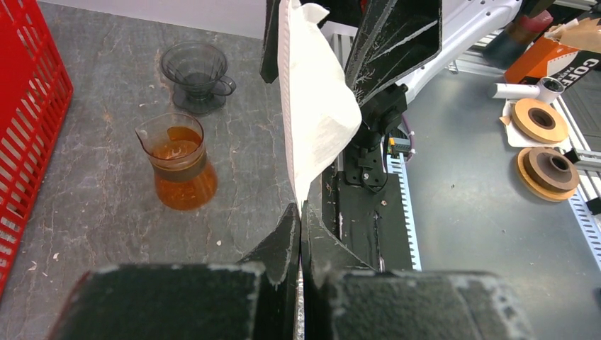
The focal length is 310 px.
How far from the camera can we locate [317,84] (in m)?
0.133

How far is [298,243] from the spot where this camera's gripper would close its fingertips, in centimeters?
5.1

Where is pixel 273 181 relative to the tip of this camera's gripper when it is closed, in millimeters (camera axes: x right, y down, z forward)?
(-51, -1, 352)

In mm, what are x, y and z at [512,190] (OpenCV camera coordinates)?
(394, 39, 579)

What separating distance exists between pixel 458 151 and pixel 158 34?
25.82 inches

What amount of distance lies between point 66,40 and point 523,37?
976 mm

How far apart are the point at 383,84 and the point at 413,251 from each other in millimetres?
356

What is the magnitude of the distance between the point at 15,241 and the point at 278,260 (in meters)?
0.460

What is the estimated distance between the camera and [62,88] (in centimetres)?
47.0

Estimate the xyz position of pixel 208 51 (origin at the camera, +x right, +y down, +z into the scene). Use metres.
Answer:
(-0.166, -0.205, 0.523)

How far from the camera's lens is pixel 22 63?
1.218 ft

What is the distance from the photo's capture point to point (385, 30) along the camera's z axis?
17.7 cm

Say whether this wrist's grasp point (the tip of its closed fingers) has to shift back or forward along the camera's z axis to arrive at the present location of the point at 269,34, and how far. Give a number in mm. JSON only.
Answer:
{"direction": "forward", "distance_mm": 77}

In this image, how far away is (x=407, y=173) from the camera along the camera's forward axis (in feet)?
1.827

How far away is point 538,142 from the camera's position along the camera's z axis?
0.641m

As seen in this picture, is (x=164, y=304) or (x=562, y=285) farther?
(x=562, y=285)

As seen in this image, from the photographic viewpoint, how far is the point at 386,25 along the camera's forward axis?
17.6 centimetres

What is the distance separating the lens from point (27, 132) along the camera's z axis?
0.385 metres

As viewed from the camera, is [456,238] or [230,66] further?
[230,66]

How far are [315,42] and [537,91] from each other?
0.775 metres

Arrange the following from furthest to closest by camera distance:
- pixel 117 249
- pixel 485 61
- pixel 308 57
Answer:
pixel 485 61, pixel 117 249, pixel 308 57

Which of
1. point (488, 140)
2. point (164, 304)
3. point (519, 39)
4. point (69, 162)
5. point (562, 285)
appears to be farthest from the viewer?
point (519, 39)

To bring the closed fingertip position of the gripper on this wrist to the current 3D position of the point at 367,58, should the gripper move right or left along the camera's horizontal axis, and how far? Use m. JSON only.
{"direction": "right", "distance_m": 0.038}

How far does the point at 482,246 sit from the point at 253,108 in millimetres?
466

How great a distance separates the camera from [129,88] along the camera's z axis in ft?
1.783

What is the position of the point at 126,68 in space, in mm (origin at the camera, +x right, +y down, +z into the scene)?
(-333, -191, 565)
